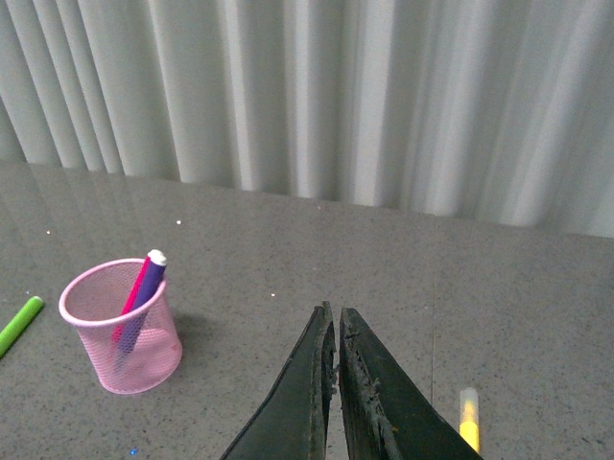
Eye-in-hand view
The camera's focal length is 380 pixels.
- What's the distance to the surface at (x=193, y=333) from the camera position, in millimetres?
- Somewhere near 417 millimetres.
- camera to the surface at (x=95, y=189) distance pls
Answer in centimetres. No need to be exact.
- I'd estimate 74 centimetres.
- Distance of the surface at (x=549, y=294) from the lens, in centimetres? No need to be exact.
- Around 47 centimetres.
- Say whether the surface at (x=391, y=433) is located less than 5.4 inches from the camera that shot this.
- yes
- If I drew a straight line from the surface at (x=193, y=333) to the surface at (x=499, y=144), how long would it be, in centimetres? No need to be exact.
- About 52 centimetres apart.
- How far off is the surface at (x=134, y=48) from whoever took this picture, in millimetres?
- It's 669 millimetres away.
